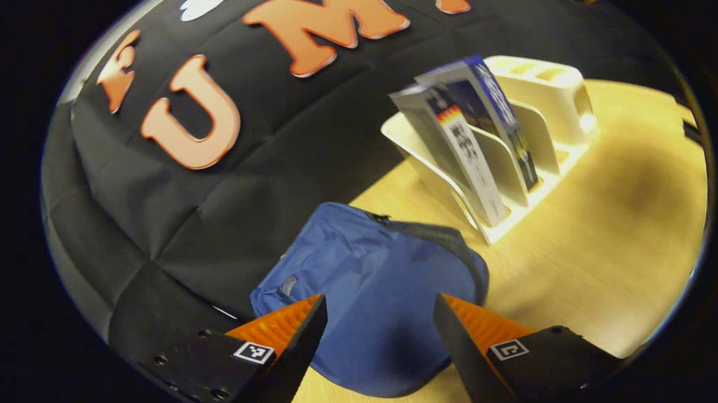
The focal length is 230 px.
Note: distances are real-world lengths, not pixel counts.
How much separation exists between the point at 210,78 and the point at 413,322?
71.1 centimetres

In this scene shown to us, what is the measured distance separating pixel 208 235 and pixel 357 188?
1.709 ft

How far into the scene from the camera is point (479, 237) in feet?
1.000

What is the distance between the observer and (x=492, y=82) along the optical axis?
19.7 centimetres

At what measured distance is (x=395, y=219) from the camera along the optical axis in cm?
50.6

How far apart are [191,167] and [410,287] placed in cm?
63.6

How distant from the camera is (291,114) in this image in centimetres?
53.2

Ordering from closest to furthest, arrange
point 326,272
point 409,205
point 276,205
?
point 326,272, point 409,205, point 276,205

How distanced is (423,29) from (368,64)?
229mm

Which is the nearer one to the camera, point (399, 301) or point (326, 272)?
point (399, 301)

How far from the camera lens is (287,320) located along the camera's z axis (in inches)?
4.16

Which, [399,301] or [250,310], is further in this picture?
[250,310]

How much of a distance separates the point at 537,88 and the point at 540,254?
321 millimetres

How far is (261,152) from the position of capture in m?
0.562

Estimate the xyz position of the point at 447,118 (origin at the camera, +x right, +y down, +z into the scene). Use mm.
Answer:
(99, -108, 224)

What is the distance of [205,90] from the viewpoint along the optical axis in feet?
1.344

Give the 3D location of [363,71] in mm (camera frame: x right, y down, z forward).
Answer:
(8, -407, 522)

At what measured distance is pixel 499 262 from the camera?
0.251 meters

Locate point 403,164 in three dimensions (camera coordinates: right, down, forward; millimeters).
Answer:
(134, -129, 664)

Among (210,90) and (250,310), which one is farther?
(250,310)

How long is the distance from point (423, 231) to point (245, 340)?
30.1 cm

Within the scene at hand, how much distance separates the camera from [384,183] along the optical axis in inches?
25.85

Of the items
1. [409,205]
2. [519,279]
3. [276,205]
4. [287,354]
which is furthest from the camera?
[276,205]
